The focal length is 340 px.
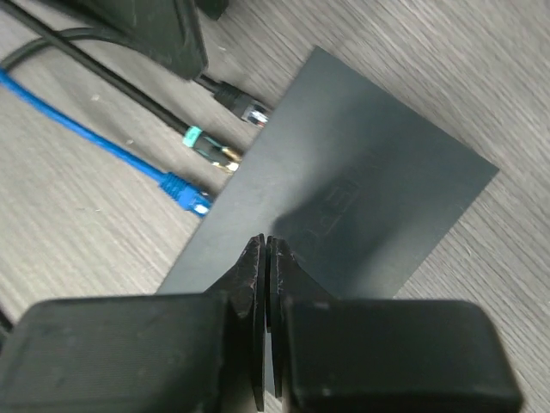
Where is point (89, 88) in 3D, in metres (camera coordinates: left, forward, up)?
(0.114, 0.204, 0.072)

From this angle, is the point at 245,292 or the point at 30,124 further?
the point at 30,124

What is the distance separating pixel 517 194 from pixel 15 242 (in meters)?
0.31

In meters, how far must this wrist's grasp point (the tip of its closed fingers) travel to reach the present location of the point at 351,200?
0.04

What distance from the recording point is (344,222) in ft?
0.52

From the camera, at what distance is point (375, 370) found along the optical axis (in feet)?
0.10

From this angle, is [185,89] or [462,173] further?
[185,89]

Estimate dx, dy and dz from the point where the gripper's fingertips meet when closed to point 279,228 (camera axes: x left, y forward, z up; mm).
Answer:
(-4, 17, 7)

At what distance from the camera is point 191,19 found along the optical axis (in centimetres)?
12.1

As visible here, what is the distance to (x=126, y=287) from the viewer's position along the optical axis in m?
0.22

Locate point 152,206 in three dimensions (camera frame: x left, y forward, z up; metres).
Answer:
(0.076, 0.207, 0.000)

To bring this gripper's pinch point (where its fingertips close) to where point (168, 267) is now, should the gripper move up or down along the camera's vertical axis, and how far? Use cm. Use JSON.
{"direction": "down", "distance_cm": 2.0}

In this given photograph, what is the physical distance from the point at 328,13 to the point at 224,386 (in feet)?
0.59

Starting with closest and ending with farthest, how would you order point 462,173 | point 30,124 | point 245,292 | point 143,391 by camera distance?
point 143,391 → point 245,292 → point 462,173 → point 30,124

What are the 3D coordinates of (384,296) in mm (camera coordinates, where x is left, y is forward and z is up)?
(-52, 161, -43)

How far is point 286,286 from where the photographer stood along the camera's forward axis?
3.52 inches

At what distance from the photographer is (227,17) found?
182 mm

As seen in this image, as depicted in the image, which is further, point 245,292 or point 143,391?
point 245,292

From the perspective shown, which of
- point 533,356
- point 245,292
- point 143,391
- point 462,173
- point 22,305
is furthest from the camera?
point 22,305

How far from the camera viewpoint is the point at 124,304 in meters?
0.04

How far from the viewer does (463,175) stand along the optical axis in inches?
5.79

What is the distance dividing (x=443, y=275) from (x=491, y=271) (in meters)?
0.02

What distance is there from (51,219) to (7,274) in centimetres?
5.7

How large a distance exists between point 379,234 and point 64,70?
20.9 centimetres

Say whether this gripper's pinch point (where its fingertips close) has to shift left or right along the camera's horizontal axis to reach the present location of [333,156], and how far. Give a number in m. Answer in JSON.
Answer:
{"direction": "right", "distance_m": 0.029}

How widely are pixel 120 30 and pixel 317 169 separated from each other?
0.321 feet

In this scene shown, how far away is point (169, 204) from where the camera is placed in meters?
0.20
